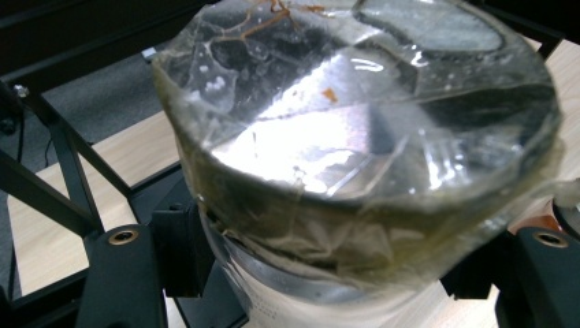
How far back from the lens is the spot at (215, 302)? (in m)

0.30 meters or so.

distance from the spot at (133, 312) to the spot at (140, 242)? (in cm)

My estimate is 2 centimeters.

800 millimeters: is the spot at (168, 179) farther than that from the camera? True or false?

false

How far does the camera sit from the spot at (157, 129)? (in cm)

The spot at (157, 129) sits about 42 centimeters away.

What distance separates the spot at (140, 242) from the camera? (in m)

That's 0.07 meters.

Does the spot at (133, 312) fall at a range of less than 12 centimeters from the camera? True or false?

true

